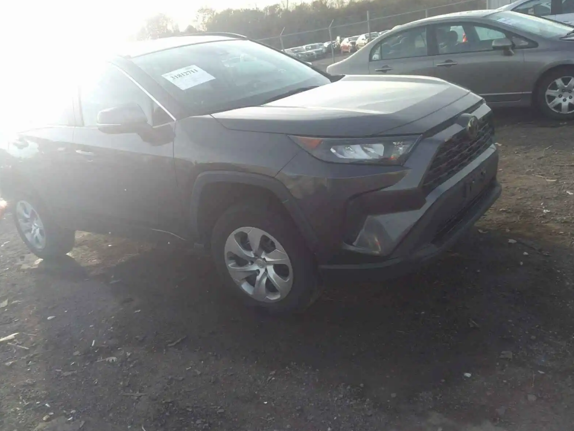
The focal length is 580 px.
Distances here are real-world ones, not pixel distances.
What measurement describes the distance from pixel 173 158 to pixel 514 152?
4261 millimetres

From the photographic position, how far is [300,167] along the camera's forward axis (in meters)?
3.21

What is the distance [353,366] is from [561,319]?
1.21 m

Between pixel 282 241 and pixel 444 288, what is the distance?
1.20 m

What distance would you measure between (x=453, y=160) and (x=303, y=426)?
5.74 feet

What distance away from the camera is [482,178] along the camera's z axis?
3730 millimetres

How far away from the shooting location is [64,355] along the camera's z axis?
3.90m

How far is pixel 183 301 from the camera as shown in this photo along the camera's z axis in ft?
14.2

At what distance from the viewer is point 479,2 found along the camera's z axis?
2981 cm

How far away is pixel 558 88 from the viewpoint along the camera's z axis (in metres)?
7.23

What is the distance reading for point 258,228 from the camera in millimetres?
3494

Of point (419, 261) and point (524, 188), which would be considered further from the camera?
point (524, 188)

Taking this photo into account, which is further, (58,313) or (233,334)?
(58,313)

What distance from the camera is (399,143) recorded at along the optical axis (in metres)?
3.16

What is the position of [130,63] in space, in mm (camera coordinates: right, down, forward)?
(-1135, -1096, 4158)

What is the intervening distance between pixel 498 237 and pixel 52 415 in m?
3.34

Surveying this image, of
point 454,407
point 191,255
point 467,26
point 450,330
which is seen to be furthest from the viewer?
point 467,26

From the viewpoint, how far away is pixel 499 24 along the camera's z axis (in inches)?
303

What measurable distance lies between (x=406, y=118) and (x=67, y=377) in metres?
2.63

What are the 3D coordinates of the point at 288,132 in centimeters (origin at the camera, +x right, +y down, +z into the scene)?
(1, -48, 331)

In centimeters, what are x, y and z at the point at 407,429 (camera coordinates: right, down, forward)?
(56, 100, 268)

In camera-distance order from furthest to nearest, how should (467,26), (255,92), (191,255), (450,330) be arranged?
(467,26), (191,255), (255,92), (450,330)
